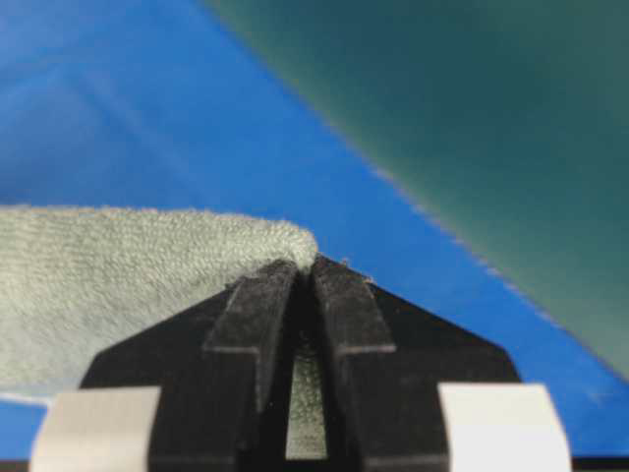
Estimate how far from the lens the surface at column 159, row 72 is. [m] No need to be exact. Format: JSON -> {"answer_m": 0.61}
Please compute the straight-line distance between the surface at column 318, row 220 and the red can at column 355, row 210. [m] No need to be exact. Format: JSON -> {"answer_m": null}
Does the camera see the blue covering at column 146, row 109 at a greater distance than the surface at column 79, row 250? Format: JSON -> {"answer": true}
